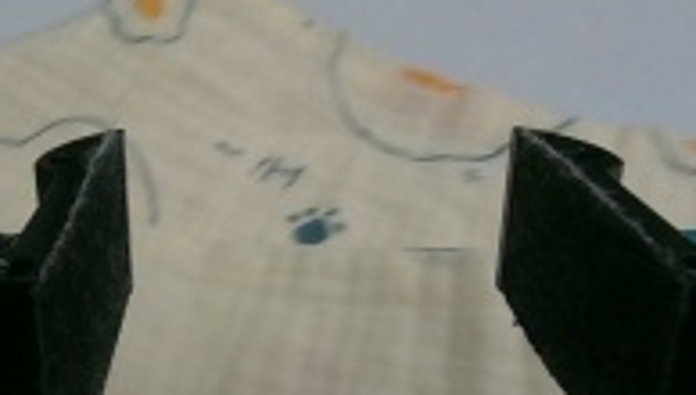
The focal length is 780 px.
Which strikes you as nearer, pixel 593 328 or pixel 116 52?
pixel 593 328

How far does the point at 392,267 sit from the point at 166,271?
6.3 centimetres

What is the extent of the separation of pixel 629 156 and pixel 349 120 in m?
0.087

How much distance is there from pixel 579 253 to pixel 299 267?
0.450ft

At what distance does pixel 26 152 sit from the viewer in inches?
9.21

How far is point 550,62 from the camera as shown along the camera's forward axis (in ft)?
0.921

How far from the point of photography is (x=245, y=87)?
261 millimetres

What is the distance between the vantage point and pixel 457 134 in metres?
0.256

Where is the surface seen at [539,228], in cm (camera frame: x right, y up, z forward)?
(2.2, -0.3, 9.6)

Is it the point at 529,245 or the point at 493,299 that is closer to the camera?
the point at 529,245

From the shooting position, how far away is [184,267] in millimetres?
214

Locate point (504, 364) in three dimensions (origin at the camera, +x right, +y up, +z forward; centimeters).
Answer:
(3.8, -4.2, 20.7)

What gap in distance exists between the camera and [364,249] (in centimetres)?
22.5

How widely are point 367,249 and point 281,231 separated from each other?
0.025 meters

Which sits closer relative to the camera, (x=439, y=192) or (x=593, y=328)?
(x=593, y=328)

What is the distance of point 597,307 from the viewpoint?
0.278ft

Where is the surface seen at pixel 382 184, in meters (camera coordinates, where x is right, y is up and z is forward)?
(0.009, 0.004, 0.239)

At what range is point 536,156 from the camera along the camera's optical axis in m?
0.096

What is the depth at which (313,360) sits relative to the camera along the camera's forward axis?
20.2 cm

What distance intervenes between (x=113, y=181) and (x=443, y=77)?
0.189m

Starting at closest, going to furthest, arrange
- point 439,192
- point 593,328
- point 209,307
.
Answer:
point 593,328
point 209,307
point 439,192

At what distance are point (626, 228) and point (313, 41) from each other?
211 mm

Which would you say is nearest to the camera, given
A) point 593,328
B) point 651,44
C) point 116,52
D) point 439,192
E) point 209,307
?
point 593,328
